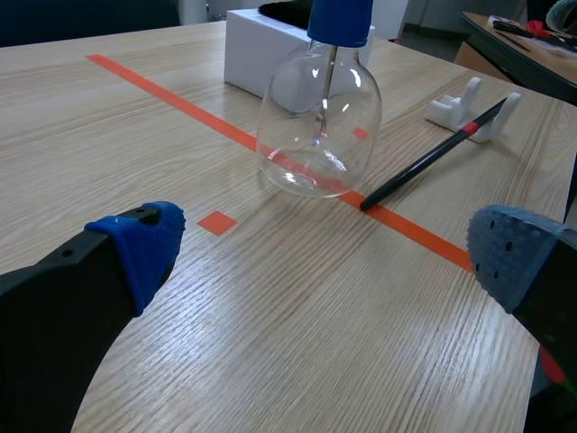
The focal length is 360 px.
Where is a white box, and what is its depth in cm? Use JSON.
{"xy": [261, 41], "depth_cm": 37.6}
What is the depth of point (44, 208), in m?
0.23
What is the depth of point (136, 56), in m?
0.45
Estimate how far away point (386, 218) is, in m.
0.28
